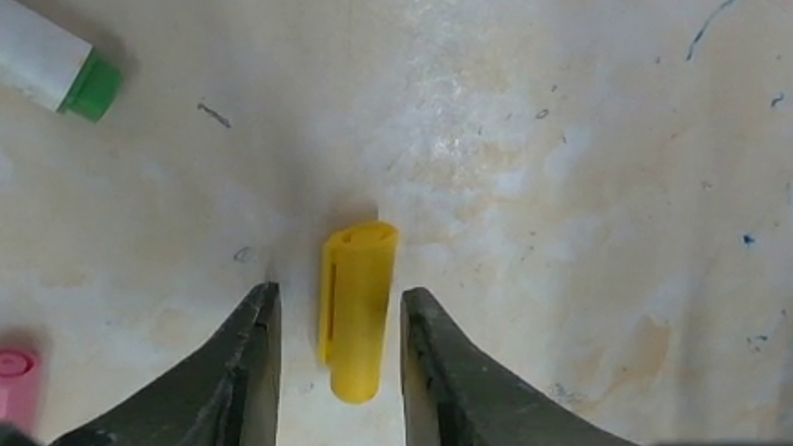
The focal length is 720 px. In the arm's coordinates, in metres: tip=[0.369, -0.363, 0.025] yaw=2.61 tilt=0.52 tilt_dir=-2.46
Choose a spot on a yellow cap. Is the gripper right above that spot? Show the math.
Yellow cap: at (360, 251)
Going straight down, the gripper lands at: (344, 306)
Offset right in the picture ≈ 0.004 m
Offset up in the picture ≈ 0.014 m
Picture right, in the arm's axes = (cos(yaw), sin(yaw)) = (cos(2.61), sin(2.61)) = (-0.862, 0.507)
Picture up, in the arm's axes = (-sin(yaw), cos(yaw)) = (-0.507, -0.862)
Move = offset right × picture right + offset up × picture up = 0.004 × (-0.862, 0.507) + 0.014 × (-0.507, -0.862) = (-0.011, -0.010) m
New position = tip + move = (0.369, -0.363) + (-0.011, -0.010) = (0.358, -0.373) m
Length of the move = √((-0.011)² + (-0.010)²) = 0.015 m
Lined up (within 0.02 m)? 0.015 < 0.02, so yes
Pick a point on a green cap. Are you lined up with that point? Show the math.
Green cap: at (94, 90)
Going straight down, the gripper lands at: (344, 306)
Offset right in the picture ≈ -0.043 m
Offset up in the picture ≈ 0.049 m
Picture right, in the arm's axes = (cos(yaw), sin(yaw)) = (cos(2.61), sin(2.61)) = (-0.862, 0.507)
Picture up, in the arm's axes = (-sin(yaw), cos(yaw)) = (-0.507, -0.862)
Move = offset right × picture right + offset up × picture up = -0.043 × (-0.862, 0.507) + 0.049 × (-0.507, -0.862) = (0.012, -0.064) m
New position = tip + move = (0.369, -0.363) + (0.012, -0.064) = (0.381, -0.427) m
Length of the move = √(0.012² + (-0.064)²) = 0.065 m
Lined up (within 0.02 m)? 0.065 ≥ 0.02, so no
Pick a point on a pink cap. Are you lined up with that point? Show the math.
Pink cap: at (8, 386)
Going straight down, the gripper lands at: (344, 306)
Offset right in the picture ≈ -0.068 m
Offset up in the picture ≈ -0.011 m
Picture right, in the arm's axes = (cos(yaw), sin(yaw)) = (cos(2.61), sin(2.61)) = (-0.862, 0.507)
Picture up, in the arm's axes = (-sin(yaw), cos(yaw)) = (-0.507, -0.862)
Move = offset right × picture right + offset up × picture up = -0.068 × (-0.862, 0.507) + (-0.011) × (-0.507, -0.862) = (0.064, -0.025) m
New position = tip + move = (0.369, -0.363) + (0.064, -0.025) = (0.433, -0.388) m
Length of the move = √(0.064² + (-0.025)²) = 0.069 m
Lined up (within 0.02 m)? 0.069 ≥ 0.02, so no
